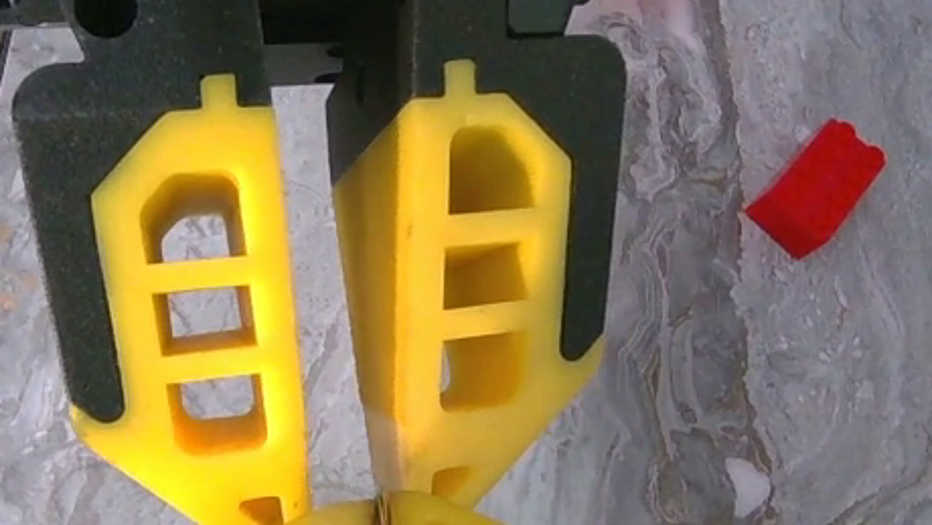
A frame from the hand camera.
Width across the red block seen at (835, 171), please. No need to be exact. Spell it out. Thirty-one millimetres
